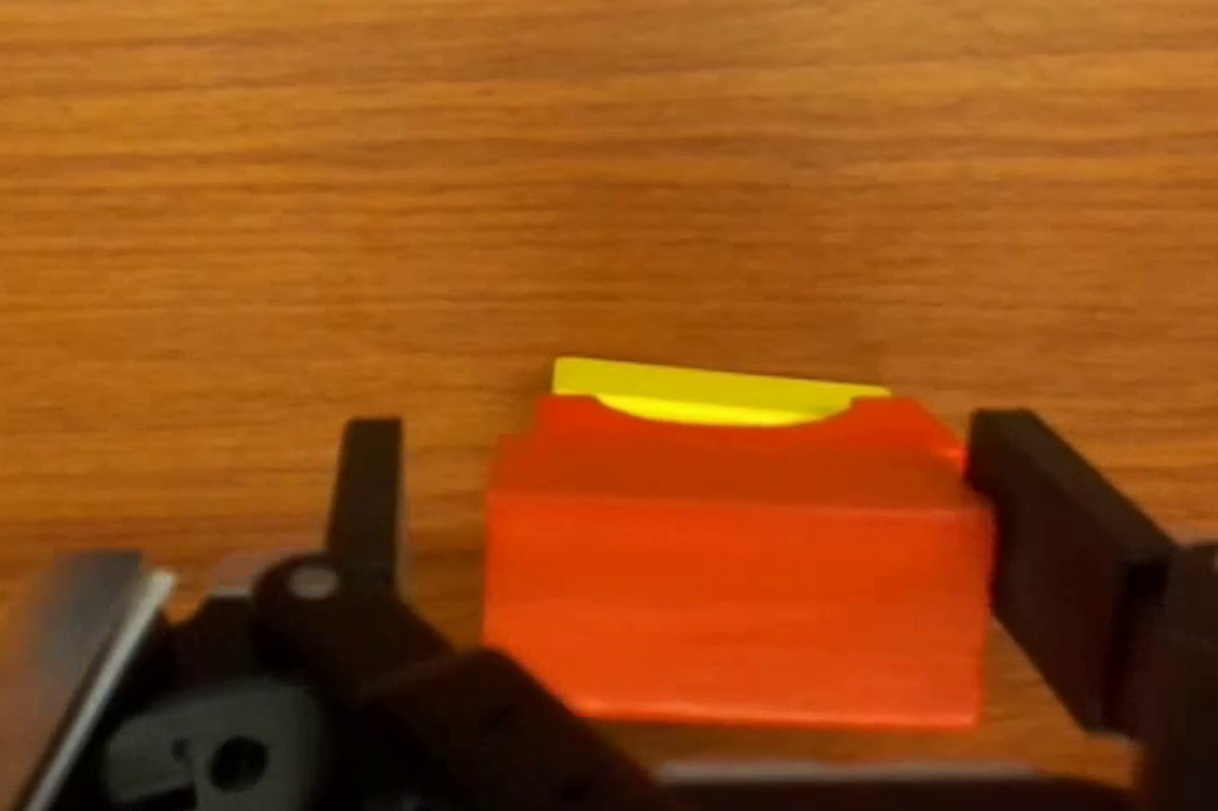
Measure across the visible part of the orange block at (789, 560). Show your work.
Real span ≈ 6.1 cm
Edges: (487, 553), (990, 565)
Span in the image = √((990 - 487)² + (565 - 553)²) = 503 px
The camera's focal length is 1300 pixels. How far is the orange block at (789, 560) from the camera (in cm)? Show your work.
Distance = focal length · real span / span in the image = 1300 · 6.1 / 503 = 15.8 cm
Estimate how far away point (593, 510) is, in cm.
16.0
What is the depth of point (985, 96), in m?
0.23
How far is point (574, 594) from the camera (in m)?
0.16
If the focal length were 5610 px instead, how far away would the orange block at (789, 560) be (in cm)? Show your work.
Distance = focal length · real span / span in the image = 5610 · 6.1 / 503 = 68.0 cm
